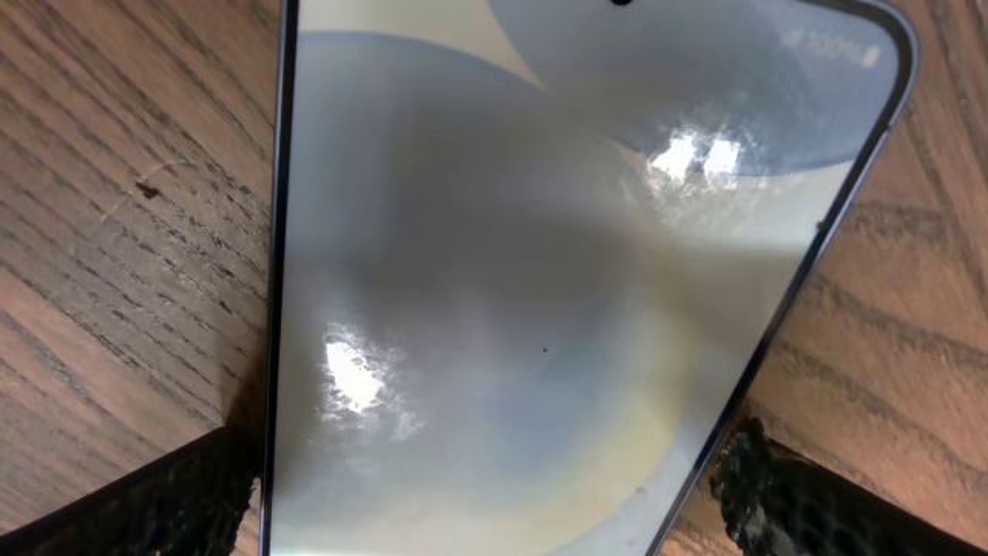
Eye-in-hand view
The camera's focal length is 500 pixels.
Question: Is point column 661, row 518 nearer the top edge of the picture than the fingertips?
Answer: No.

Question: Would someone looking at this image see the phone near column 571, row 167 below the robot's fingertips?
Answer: No.

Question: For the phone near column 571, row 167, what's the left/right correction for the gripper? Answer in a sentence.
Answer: Measured sideways from the fingers, the position of the phone near column 571, row 167 is 12 mm right.

